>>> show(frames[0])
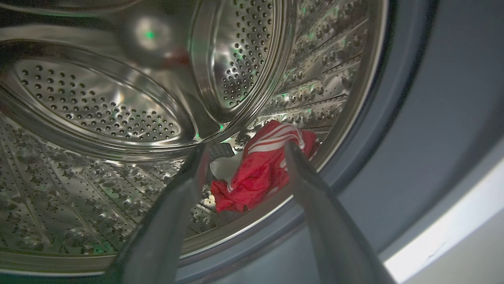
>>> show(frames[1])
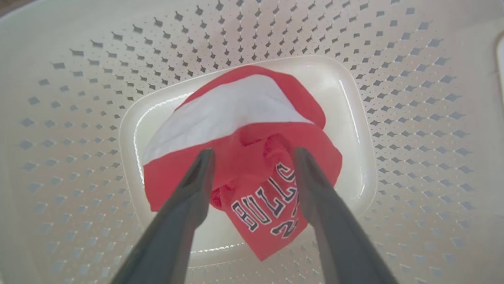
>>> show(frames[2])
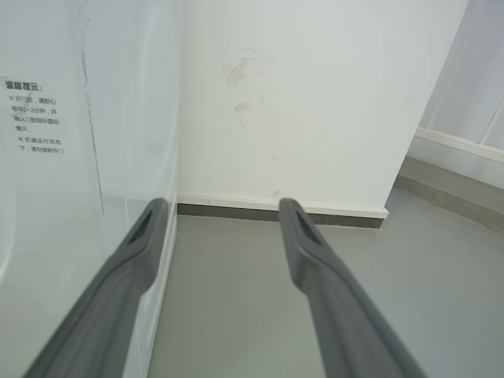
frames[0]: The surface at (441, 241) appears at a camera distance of 6.9 inches.
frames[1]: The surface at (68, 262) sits 5.7 inches from the camera.
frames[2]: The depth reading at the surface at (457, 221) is 45.1 inches.
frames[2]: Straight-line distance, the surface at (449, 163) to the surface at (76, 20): 63.4 inches.
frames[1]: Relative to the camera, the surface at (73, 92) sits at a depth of 5.9 inches.
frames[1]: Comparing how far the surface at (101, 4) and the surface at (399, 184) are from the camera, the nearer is the surface at (101, 4).
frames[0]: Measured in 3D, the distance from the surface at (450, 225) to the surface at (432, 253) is 1.4 inches.
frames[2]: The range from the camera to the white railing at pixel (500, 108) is 48.4 inches.
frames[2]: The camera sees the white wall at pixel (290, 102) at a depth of 31.9 inches.
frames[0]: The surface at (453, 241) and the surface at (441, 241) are 0.4 inches apart.
